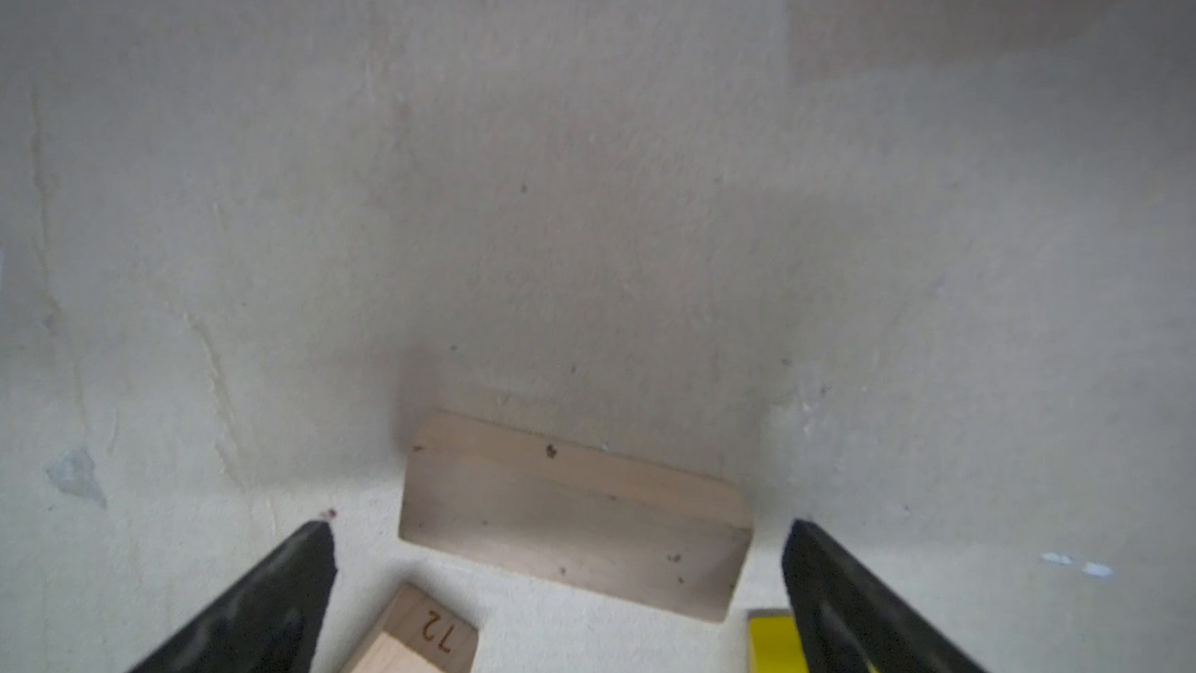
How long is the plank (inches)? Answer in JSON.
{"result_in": 3.0}
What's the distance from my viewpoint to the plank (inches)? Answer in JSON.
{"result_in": 4.0}
